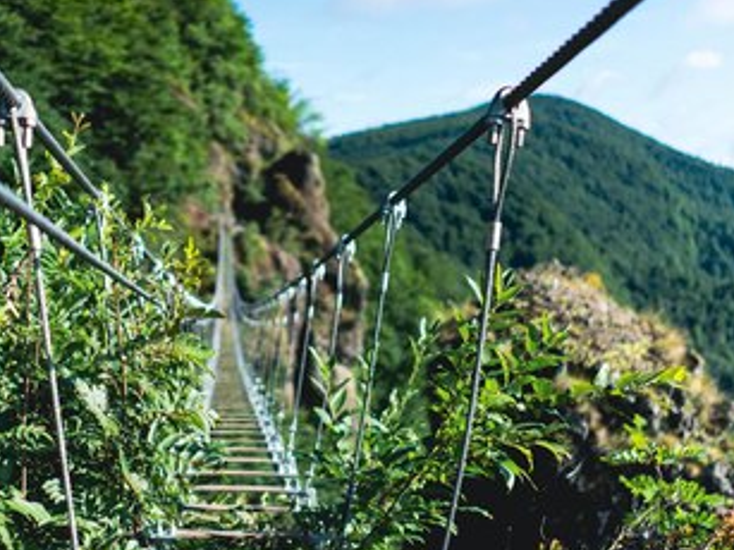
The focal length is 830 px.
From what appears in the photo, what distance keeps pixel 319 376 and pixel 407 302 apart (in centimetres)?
3237

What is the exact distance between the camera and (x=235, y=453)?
4.13 m

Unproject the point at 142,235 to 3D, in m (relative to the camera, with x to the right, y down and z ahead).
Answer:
(-0.69, -0.12, 2.47)

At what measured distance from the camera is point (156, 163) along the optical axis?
16000mm

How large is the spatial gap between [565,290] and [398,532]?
4.39m

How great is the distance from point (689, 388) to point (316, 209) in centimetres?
2292

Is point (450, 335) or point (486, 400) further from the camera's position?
point (450, 335)

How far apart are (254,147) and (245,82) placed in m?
2.75

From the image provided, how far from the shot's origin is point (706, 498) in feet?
8.06

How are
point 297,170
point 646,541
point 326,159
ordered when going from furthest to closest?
point 326,159 > point 297,170 > point 646,541

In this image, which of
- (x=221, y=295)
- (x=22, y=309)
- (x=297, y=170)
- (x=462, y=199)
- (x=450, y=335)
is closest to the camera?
(x=22, y=309)

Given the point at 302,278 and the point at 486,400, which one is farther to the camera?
the point at 302,278

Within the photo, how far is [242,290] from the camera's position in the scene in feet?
73.7

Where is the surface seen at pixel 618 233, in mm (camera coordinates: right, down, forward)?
(22982, -3869, 81822)

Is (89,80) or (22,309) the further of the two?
(89,80)

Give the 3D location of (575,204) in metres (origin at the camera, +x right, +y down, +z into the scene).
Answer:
(19.18, -6.62, 82.08)

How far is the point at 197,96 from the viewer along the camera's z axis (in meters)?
23.9

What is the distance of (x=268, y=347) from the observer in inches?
280

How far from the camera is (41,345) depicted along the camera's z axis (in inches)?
69.4

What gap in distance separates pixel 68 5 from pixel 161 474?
15282 mm

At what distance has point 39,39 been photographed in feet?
46.1

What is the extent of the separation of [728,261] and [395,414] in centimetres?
8977

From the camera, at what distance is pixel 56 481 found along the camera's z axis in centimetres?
171
